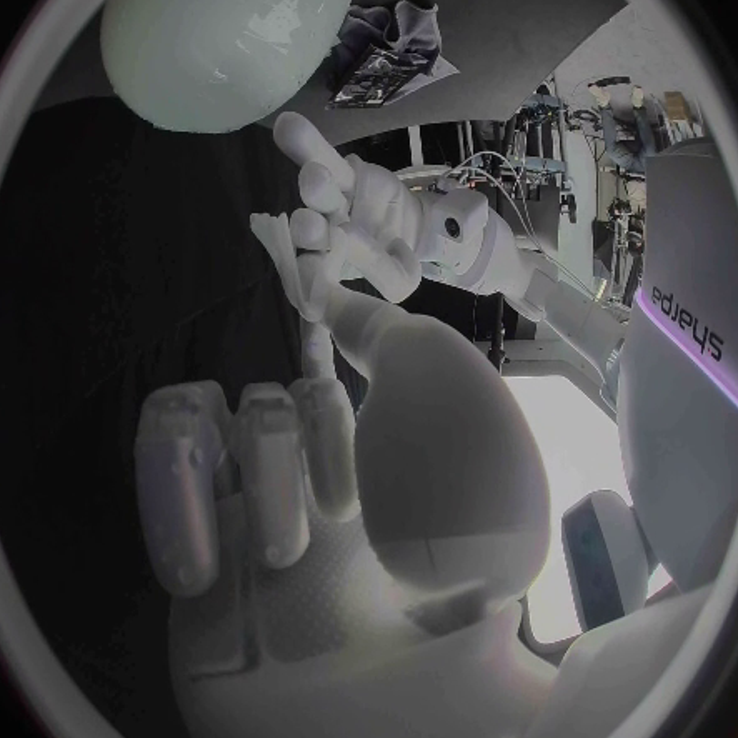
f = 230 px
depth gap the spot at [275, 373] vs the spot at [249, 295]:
0.18 meters.
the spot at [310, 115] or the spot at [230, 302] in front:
The spot at [310, 115].
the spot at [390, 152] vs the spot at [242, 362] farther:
The spot at [390, 152].
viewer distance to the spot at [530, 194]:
1.04 meters.
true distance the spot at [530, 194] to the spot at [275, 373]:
1.69 meters.
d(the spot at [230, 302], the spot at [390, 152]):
2.12 meters.
